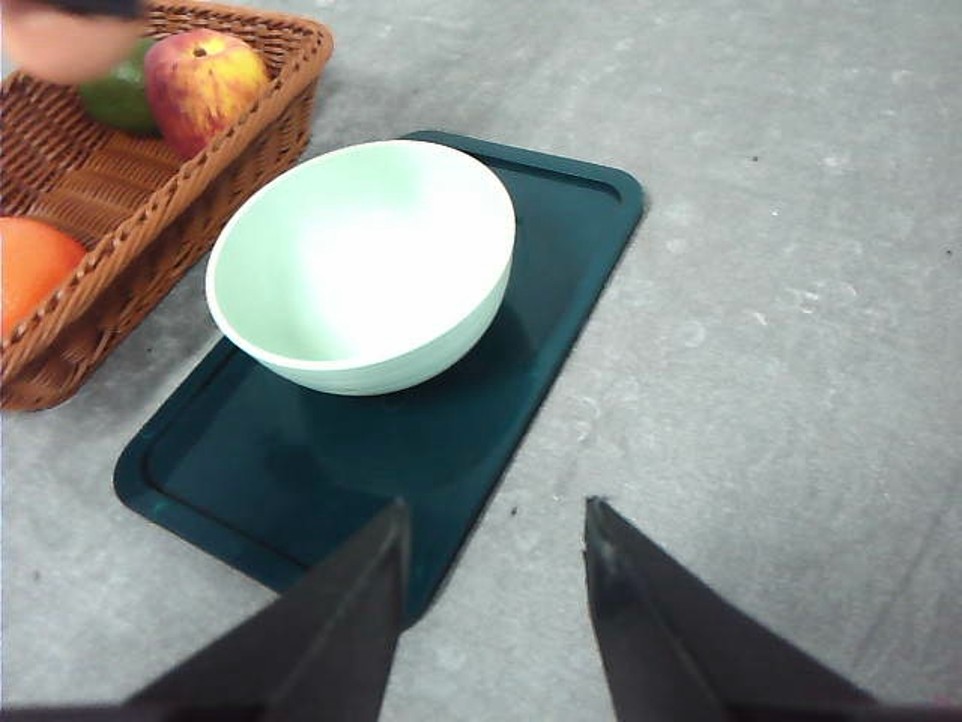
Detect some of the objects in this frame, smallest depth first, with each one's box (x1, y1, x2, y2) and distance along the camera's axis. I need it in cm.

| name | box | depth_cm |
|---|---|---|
| dark green tray | [114, 132, 643, 623] | 30.0 |
| brown wicker basket | [0, 2, 334, 409] | 32.8 |
| orange fruit | [0, 217, 86, 335] | 32.8 |
| light green bowl | [206, 140, 516, 396] | 34.3 |
| red yellow apple | [144, 29, 269, 159] | 37.4 |
| green avocado | [78, 38, 159, 135] | 41.6 |

